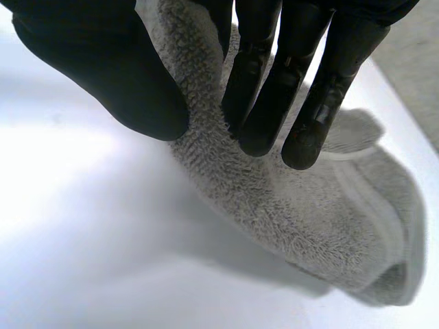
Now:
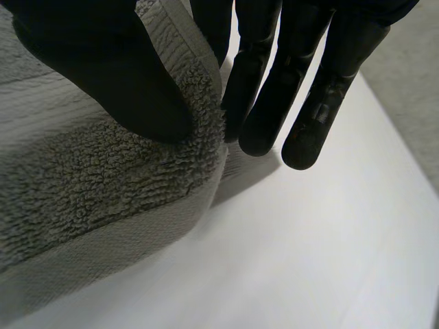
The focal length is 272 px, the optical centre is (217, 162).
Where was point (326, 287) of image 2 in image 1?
out of view
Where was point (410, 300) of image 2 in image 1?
out of view
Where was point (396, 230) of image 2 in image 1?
out of view
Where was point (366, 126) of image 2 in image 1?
out of view
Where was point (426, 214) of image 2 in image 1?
out of view
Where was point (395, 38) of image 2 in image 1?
out of view
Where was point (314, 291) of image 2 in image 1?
out of view
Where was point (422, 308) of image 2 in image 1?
out of view
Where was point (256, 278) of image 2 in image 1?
out of view
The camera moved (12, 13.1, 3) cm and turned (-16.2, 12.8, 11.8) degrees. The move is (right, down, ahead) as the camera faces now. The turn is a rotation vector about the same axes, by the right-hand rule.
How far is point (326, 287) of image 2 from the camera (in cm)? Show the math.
Match in image 1: out of view, so can't triangulate
Depth by eye ~ 31.1 cm
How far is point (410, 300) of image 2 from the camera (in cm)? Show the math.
Match in image 1: out of view, so can't triangulate
Depth by eye ~ 38.9 cm
